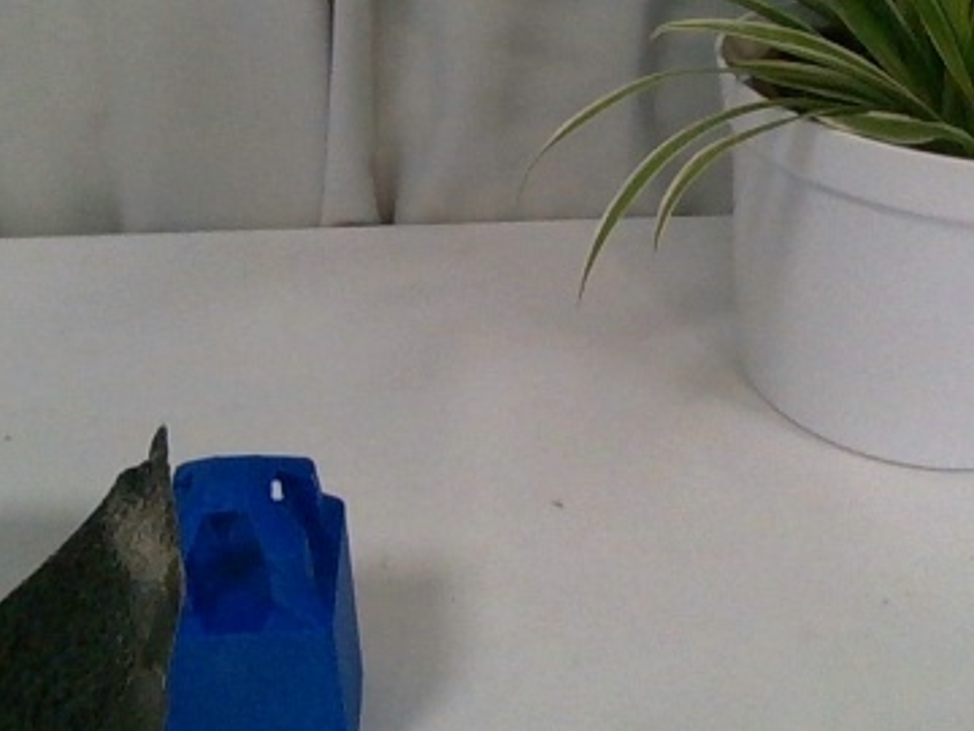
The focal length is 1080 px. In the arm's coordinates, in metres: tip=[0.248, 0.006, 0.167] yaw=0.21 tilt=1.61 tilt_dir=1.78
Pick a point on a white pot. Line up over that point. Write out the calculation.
White pot: pixel (953, 285)
Where the gripper would land: below the picture
Offset right in the picture ≈ 0.131 m
Offset up in the picture ≈ 0.238 m
Picture right, in the arm's axes = (cos(yaw), sin(yaw)) = (cos(0.21), sin(0.21)) = (0.978, 0.208)
Picture up, in the arm's axes = (-sin(yaw), cos(yaw)) = (-0.208, 0.978)
Move = offset right · picture right + offset up · picture up = 0.131 · (0.978, 0.208) + 0.238 · (-0.208, 0.978) = (0.079, 0.260) m
New position = tip + move = (0.248, 0.006) + (0.079, 0.260) = (0.327, 0.266) m
Distance to move = √(0.079² + 0.260²) = 0.272 m
Lined up before the move (within 0.02 m)? 0.272 ≥ 0.02, so no
